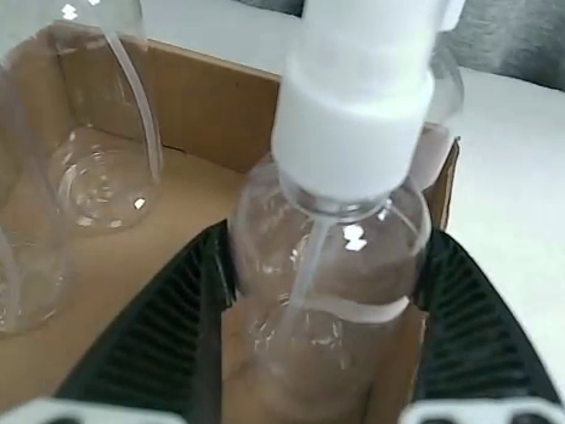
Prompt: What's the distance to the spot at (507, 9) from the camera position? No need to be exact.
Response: 0.30 m

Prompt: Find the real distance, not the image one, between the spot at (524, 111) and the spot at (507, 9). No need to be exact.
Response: 0.06 m

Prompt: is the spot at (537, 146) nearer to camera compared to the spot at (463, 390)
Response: no

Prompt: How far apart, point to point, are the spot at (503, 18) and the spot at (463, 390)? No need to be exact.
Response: 0.27 m

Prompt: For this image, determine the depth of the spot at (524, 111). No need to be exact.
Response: 0.28 m

